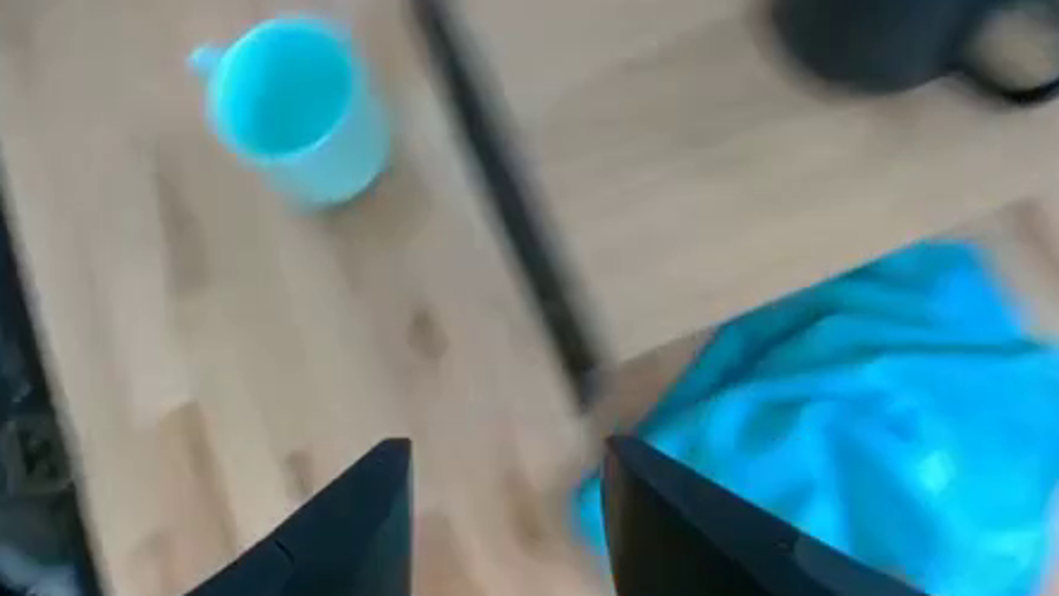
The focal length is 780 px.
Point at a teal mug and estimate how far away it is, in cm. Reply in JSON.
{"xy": [290, 106], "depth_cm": 48.3}
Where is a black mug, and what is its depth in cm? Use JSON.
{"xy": [907, 3], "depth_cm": 25.3}
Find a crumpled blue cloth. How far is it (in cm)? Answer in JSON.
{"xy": [883, 432], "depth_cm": 39.7}
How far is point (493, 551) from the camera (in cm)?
45.7
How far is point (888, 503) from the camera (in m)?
0.394
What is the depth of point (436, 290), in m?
0.491
